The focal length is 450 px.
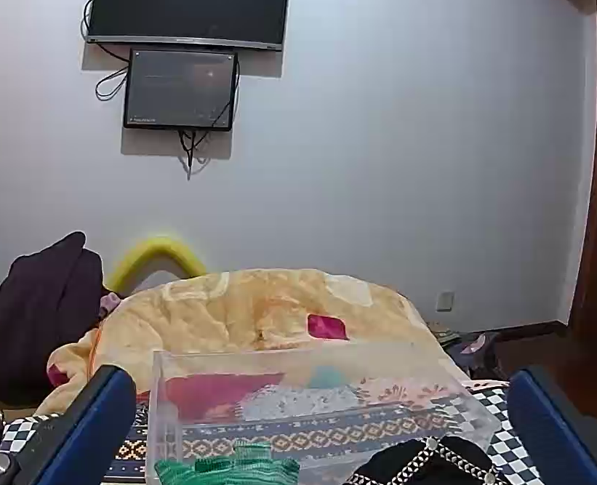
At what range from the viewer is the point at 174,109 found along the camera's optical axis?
1493 mm

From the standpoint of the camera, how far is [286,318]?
35.96 inches

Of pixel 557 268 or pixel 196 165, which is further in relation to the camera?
pixel 557 268

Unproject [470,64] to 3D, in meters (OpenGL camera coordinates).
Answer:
(0.778, 0.816, -1.819)

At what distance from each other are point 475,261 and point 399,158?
65.5 centimetres

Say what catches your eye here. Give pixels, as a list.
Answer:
- clear plastic box [315, 412]

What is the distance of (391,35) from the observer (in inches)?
67.05

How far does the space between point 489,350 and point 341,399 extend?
4.692ft

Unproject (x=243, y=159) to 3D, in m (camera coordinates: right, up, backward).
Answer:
(-0.211, 0.313, -1.669)

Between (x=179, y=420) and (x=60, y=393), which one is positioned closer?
(x=179, y=420)

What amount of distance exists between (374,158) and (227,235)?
672mm

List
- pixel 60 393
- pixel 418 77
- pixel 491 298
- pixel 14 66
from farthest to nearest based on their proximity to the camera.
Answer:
pixel 491 298
pixel 418 77
pixel 14 66
pixel 60 393

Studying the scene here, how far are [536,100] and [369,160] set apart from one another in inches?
39.14

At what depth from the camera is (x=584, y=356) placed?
2.00m

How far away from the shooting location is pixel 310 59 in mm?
1645

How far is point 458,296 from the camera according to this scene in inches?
81.11

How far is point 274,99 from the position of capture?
1.65m

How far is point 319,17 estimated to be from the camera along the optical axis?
1.61 m
